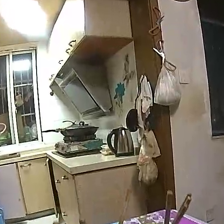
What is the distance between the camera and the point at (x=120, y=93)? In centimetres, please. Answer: About 212cm
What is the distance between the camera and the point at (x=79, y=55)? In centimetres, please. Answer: About 212cm
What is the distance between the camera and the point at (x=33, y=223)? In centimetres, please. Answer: About 262cm
